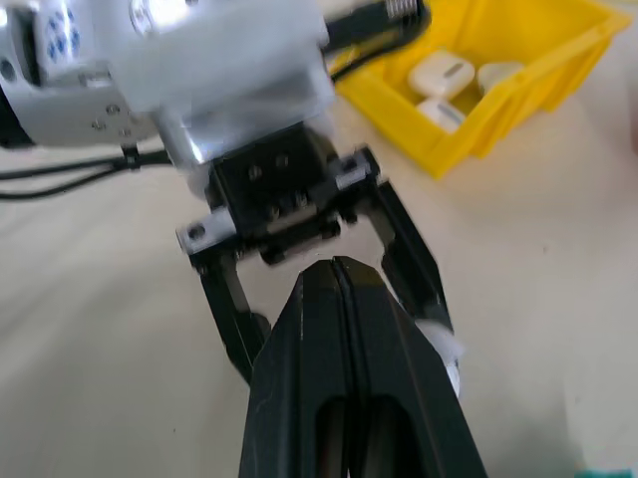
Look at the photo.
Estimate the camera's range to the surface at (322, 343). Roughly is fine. 6 cm
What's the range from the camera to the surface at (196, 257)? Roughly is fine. 14 cm
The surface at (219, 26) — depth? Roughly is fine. 8 cm
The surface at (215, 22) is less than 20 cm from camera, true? yes
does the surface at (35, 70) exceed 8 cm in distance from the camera yes
